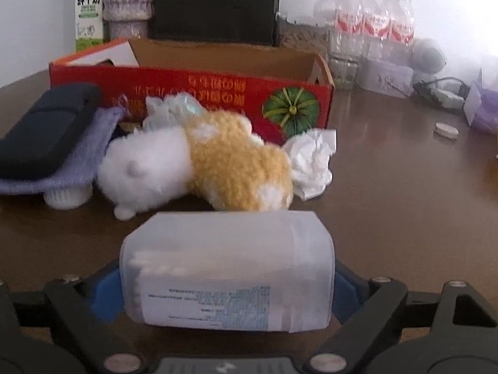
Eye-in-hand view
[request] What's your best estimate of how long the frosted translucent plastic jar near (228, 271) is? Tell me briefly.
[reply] At full length, the frosted translucent plastic jar near (228, 271) measures close to 2.9 in.
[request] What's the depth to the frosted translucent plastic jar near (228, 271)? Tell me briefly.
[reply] The z-distance from the camera to the frosted translucent plastic jar near (228, 271) is 4.4 in.
